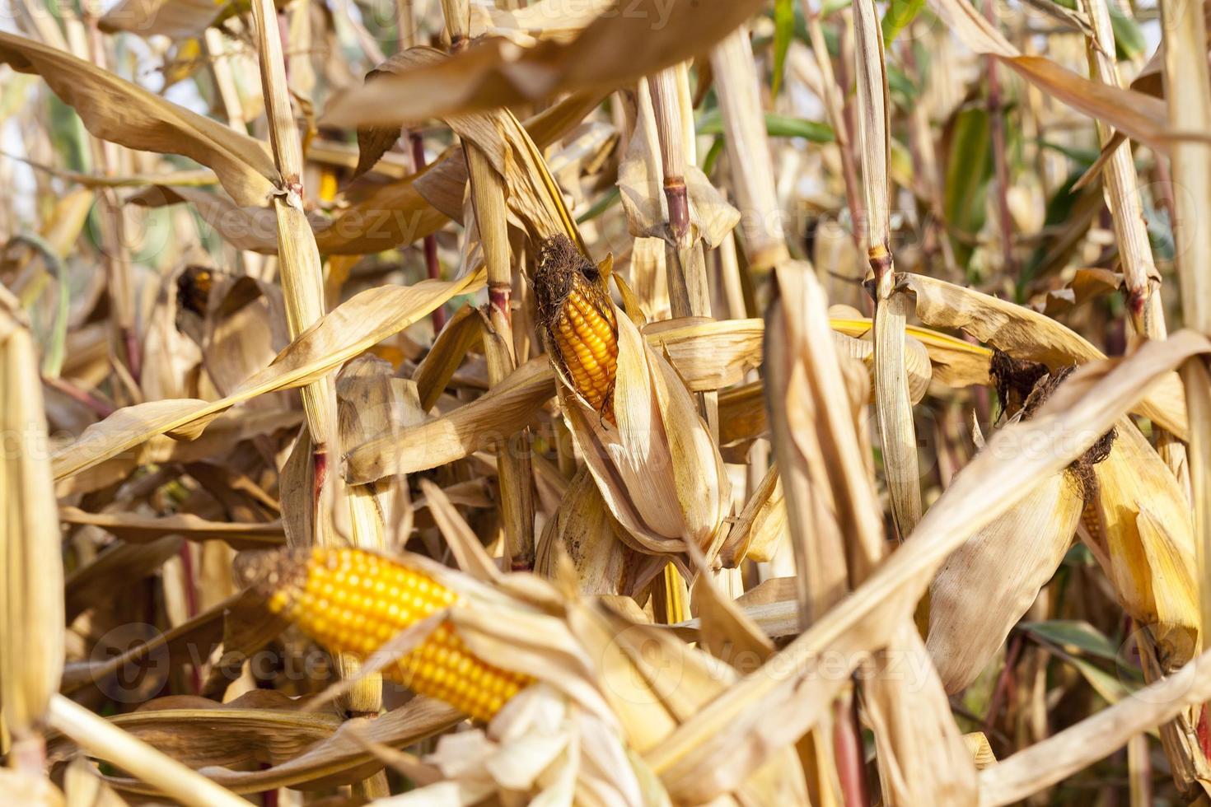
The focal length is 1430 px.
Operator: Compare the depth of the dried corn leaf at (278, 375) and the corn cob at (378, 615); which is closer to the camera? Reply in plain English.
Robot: For the dried corn leaf at (278, 375) versus the corn cob at (378, 615), closer to the camera is the corn cob.
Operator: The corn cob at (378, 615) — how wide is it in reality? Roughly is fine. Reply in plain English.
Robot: The width across the corn cob at (378, 615) works out to 5 centimetres.
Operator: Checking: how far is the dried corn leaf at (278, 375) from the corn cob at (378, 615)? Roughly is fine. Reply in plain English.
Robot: A straight line from the dried corn leaf at (278, 375) to the corn cob at (378, 615) would be 28 centimetres long.
